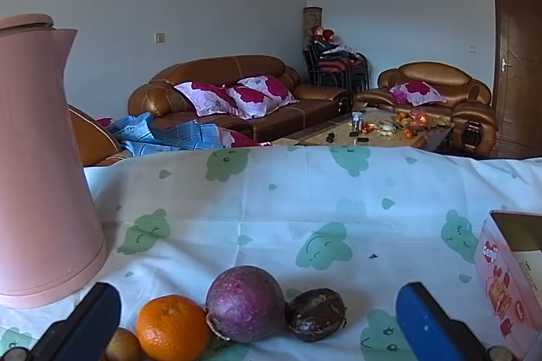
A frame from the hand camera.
Input: is the wrinkled dark fruit near x=316, y=312 over 20mm wide
Output: yes
Input: Judging by the image, how wide do you think the purple fruit near x=244, y=300 is (mm)?
Output: Best guess: 48mm.
Input: How far does the camera sit from the purple fruit near x=244, y=300 (mm)?
Output: It's roughly 186mm from the lens.
Input: what is distance of the wrinkled dark fruit near x=316, y=312 to the camera
Give it in mm.
Output: Its depth is about 198mm.
